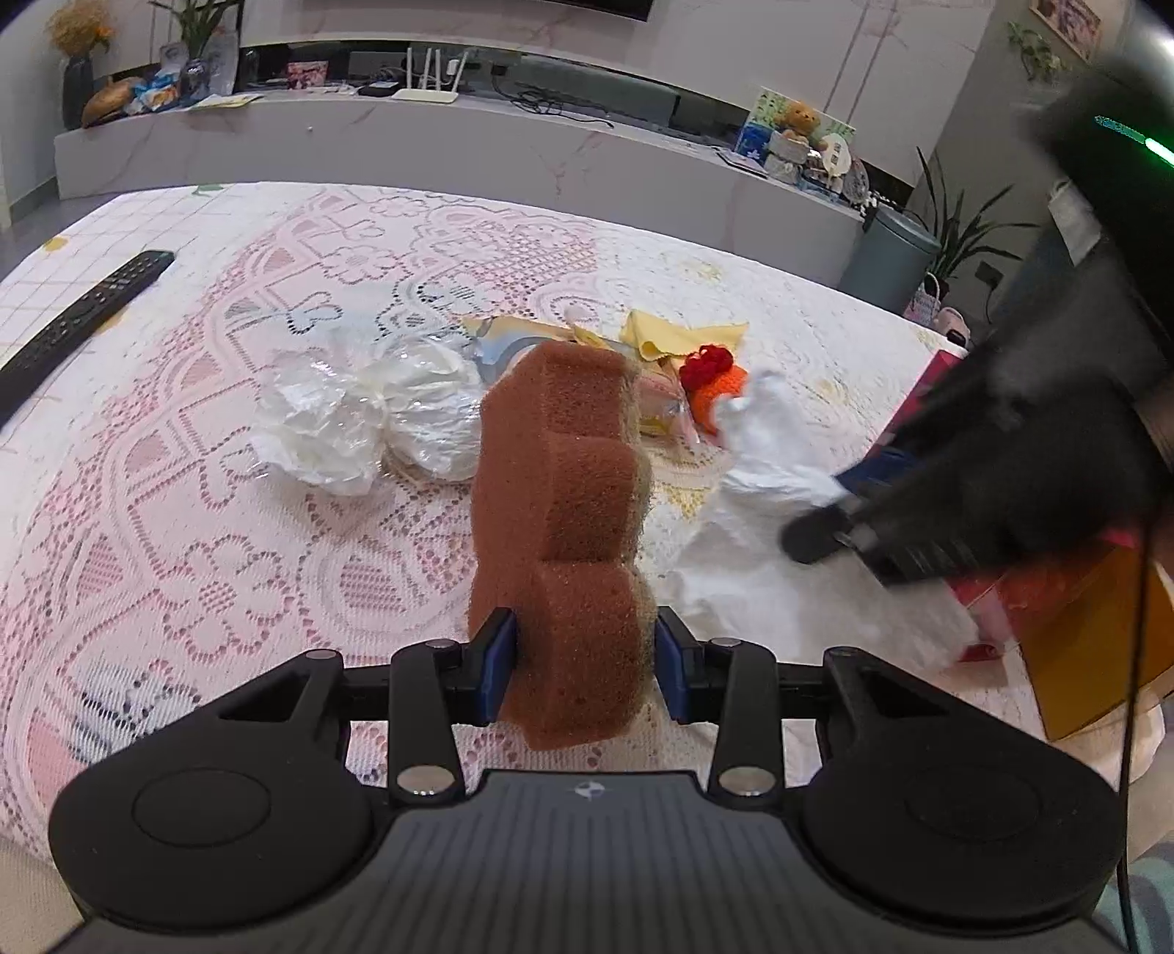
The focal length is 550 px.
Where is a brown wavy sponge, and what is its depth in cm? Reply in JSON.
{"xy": [560, 485], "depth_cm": 13.1}
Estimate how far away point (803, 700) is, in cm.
8.8
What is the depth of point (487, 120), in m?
1.280
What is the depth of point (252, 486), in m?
0.210
